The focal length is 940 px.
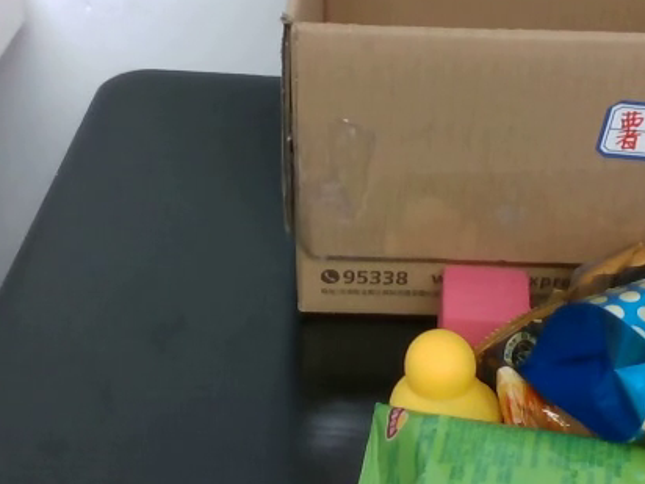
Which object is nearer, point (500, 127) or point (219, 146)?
point (500, 127)

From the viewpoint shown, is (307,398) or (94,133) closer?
(307,398)

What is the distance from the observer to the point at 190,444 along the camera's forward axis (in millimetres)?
375

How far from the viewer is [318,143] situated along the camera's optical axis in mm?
368

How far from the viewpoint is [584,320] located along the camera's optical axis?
0.973 feet

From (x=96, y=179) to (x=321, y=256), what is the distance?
0.163 m

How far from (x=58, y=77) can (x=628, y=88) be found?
382 mm

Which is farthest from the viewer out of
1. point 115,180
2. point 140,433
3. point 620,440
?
point 115,180

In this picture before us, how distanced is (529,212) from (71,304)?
0.209m

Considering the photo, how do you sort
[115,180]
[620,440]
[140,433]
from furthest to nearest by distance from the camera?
[115,180]
[140,433]
[620,440]

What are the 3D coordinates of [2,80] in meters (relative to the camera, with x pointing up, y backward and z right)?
(0.101, -0.611, -0.199)

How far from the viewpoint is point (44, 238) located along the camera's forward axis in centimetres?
47.4

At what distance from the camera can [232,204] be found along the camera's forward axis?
0.493m

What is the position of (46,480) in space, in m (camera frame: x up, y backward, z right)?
(-0.090, -0.362, -0.103)

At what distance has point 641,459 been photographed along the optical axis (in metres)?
0.284

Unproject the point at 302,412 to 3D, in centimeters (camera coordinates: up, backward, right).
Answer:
(-7.0, -38.6, -0.8)

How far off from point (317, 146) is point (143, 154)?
0.615ft

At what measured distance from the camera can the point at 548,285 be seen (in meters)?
0.412

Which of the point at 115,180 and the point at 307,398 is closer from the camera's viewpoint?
the point at 307,398

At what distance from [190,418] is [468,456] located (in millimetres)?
133

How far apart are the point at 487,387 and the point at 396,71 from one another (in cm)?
12.6

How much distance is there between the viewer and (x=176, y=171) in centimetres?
51.7

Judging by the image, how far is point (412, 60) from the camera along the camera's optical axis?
1.126 feet
